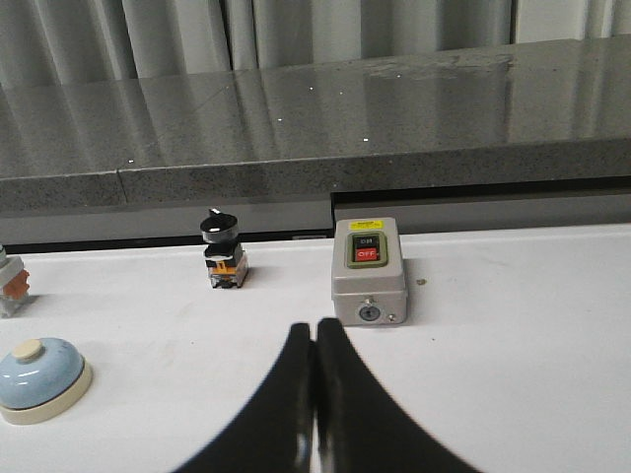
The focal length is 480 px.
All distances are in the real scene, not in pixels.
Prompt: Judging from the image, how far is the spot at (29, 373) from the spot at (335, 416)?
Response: Approximately 33.8 cm.

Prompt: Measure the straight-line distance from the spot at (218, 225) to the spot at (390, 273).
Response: Looks like 16.5 cm.

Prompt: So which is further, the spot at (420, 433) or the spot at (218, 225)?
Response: The more distant is the spot at (218, 225).

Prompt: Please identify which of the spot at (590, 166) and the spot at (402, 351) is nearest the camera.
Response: That's the spot at (402, 351).

